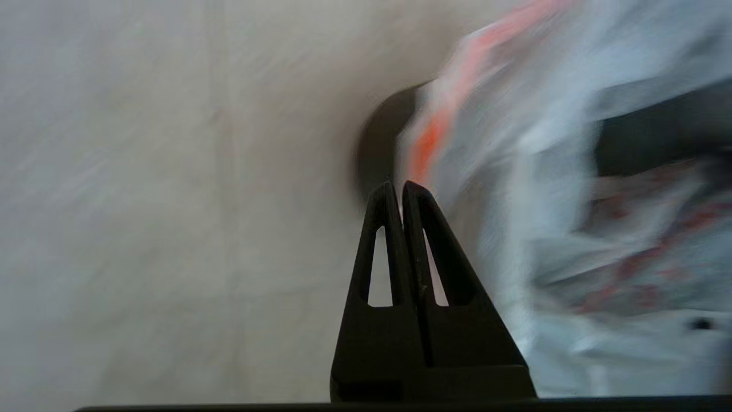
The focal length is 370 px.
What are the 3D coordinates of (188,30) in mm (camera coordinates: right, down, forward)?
(-166, -169, 347)

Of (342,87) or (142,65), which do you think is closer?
(142,65)

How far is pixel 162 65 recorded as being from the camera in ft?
1.128

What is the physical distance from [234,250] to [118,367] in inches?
6.50

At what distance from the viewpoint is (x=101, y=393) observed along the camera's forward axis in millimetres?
378

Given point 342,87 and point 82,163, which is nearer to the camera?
point 82,163

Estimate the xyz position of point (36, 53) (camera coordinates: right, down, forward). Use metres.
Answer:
(-0.273, -0.131, 0.308)

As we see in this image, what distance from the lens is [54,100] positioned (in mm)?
318

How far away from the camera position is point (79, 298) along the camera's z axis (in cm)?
35.5

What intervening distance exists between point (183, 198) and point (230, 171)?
52mm

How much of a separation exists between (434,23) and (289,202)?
0.882ft

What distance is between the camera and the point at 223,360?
0.418 metres

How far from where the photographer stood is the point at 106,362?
37.4 cm

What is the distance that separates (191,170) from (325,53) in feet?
0.607

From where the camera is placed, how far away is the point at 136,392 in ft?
1.282

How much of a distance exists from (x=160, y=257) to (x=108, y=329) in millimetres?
88

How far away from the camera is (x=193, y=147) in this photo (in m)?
0.366

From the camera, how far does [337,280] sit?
450mm

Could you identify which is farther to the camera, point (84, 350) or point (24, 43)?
point (84, 350)

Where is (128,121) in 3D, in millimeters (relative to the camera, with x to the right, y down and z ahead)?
(-219, -83, 341)

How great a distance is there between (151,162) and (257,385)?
278 millimetres
